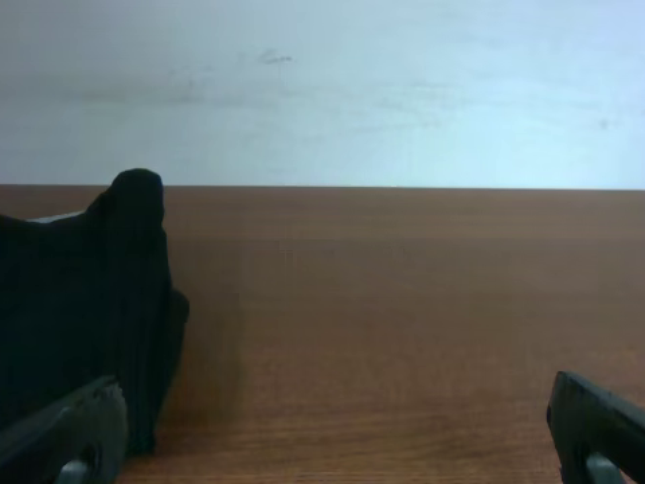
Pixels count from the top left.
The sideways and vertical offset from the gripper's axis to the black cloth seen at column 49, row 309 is 19.5 cm left and 9.5 cm down.
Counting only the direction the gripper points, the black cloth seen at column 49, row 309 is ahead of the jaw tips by 16.8 cm.
